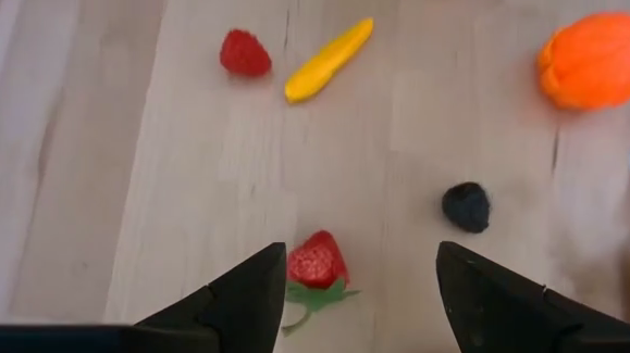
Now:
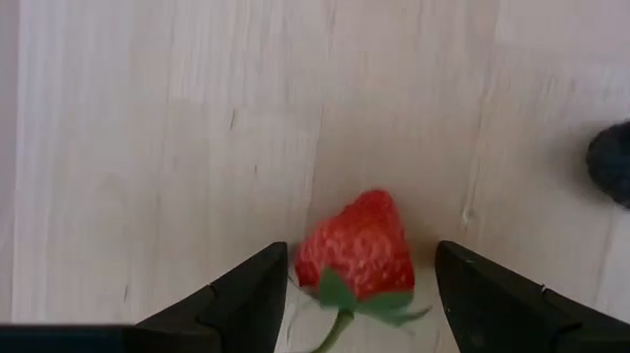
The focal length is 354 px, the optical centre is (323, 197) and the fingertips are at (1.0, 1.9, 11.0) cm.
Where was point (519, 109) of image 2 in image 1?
[405, 182]
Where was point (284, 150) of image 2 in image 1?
[279, 207]
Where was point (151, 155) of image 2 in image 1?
[206, 212]
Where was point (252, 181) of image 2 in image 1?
[262, 226]
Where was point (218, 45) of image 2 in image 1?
[245, 151]
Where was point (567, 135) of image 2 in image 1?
[431, 193]
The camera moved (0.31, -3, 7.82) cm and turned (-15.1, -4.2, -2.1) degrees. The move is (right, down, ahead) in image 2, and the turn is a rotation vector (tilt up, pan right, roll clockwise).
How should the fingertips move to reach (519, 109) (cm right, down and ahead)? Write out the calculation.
Same point in image 1: (405, 182)
Lens distortion: small
Corrected for the turn = (405, 182) rotated by (15.1, 4.2, 2.1) degrees = (440, 88)
Disparity in x = 440 - 519 = -79 px
Pixels from centre = 440 - 323 = 117 px
Depth = (focal length × move right - pixels from centre × move ahead) / disparity = (354 × 0.31 - 117 × 7.82) / (-79) = (109.74 - 914.94) / (-79) = -805.2 / (-79) = 10.2 cm
Right of the camera = (x - centre x) × depth / focal length = (519 - 323) × 10.2 / 354 = 5.6 cm
Down from the camera = (y - centre y) × depth / focal length = (109 - 197) × 10.2 / 354 = -2.5 cm
From the fingertips = (right, down, depth) - fingertips = (5.6, -2.5, 10.2) - (1.0, 1.9, 11.0) = (4.6, -4.4, -0.8) cm
Between the fingers? no
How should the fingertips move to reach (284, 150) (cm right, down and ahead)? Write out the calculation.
Same point in image 1: (279, 207)
Lens distortion: small
Corrected for the turn = (279, 207) rotated by (15.1, 4.2, 2.1) degrees = (306, 111)
Disparity in y = 111 - 150 = -39 px
Pixels from centre = 111 - 197 = -86 px
Depth = (focal length × move down - pixels from centre × move ahead) / disparity = (354 × (-3) - (-86) × 7.82) / (-39) = (-1062 - (-672.52)) / (-39) = -389.48 / (-39) = 10.0 cm
Right of the camera = (x - centre x) × depth / focal length = (284 - 323) × 10.0 / 354 = -1.1 cm
Down from the camera = (y - centre y) × depth / focal length = (150 - 197) × 10.0 / 354 = -1.3 cm
From the fingertips = (right, down, depth) - fingertips = (-1.1, -1.3, 10.0) - (1.0, 1.9, 11.0) = (-2.1, -3.2, -1.0) cm
Between the fingers? no
